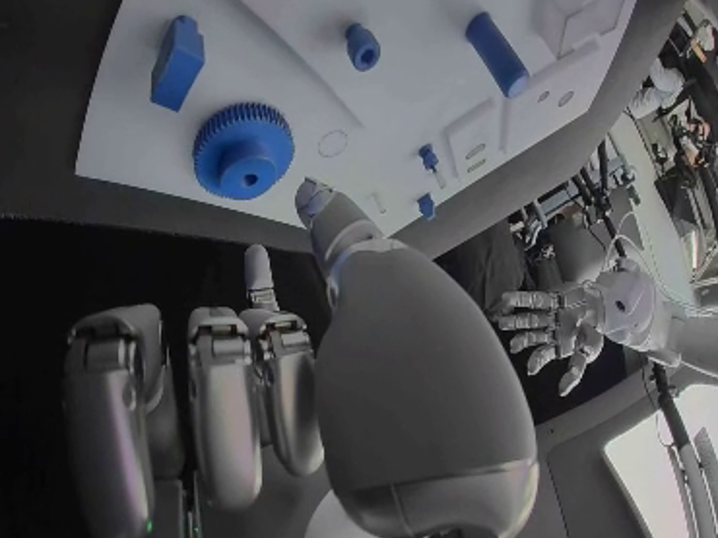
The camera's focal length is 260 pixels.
> Counting pixel columns from the left edge, does the toothed blue gear come after the middle column?
(1) no
(2) yes
1
> If the small blue block @ 177,61 were moved to exactly where the toothed blue gear is, would it look bigger in the photo?
(1) yes
(2) no
2
> If a marble started at the small blue block @ 177,61 and rolled straight toward the right edge of the photo, would it cross the photo's centre line?
(1) yes
(2) no
1
